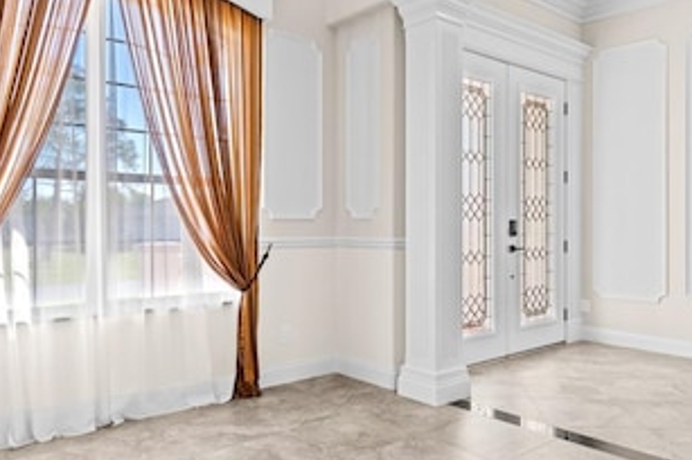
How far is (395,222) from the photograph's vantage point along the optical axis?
438 cm

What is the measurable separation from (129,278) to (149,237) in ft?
0.93

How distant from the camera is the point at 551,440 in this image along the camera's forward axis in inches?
130

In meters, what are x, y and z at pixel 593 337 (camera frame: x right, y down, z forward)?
(2.50, 1.09, 6.08)

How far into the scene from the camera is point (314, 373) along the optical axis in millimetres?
4632

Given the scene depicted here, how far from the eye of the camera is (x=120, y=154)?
3651mm

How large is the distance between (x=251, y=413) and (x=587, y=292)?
3.91 metres

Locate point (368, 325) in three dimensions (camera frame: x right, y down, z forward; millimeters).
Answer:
(168, 733, 4546)

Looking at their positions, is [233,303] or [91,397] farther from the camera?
[233,303]

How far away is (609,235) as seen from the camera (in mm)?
6005

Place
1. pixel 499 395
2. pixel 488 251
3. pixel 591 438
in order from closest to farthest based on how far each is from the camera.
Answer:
pixel 591 438 < pixel 499 395 < pixel 488 251

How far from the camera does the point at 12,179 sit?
316cm

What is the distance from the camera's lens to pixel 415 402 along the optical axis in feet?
13.2

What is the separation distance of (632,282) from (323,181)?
3.25m

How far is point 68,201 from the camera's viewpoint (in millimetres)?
3431

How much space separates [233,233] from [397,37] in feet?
6.04

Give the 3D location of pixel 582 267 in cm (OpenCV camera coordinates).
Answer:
(242, 39, 619)

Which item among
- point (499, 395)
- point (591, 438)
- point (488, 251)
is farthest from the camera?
point (488, 251)

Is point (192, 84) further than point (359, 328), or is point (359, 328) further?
point (359, 328)

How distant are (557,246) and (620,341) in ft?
3.59

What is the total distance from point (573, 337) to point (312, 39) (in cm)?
386

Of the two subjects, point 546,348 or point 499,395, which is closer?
point 499,395

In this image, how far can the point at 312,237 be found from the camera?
465 centimetres
